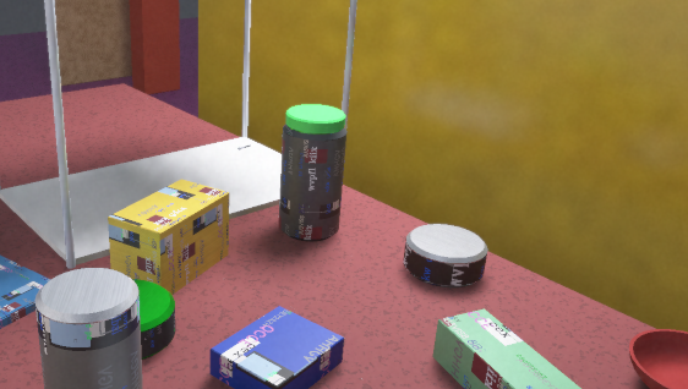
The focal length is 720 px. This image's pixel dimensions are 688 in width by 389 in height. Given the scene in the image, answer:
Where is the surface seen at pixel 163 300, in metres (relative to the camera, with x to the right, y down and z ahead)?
(-0.157, 0.092, 0.614)

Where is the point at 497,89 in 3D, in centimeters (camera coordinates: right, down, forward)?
(20.6, -14.1, 98.2)

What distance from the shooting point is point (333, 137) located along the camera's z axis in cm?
76.7

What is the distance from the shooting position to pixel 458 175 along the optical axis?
106.3cm

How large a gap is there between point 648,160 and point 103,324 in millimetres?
668

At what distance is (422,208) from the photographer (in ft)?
3.698

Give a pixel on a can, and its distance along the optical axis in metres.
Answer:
(444, 256), 0.732 metres

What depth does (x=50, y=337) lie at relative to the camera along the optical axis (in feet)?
1.443

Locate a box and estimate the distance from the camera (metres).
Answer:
[170, 235], 0.659 metres

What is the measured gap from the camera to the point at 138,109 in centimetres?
121.5

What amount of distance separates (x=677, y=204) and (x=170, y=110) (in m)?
0.791

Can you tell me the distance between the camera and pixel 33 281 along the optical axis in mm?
669

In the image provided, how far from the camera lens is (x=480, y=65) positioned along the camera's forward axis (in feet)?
3.253

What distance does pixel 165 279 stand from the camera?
2.194 ft

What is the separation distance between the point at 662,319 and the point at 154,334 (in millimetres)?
623

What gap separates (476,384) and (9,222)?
54.8 cm
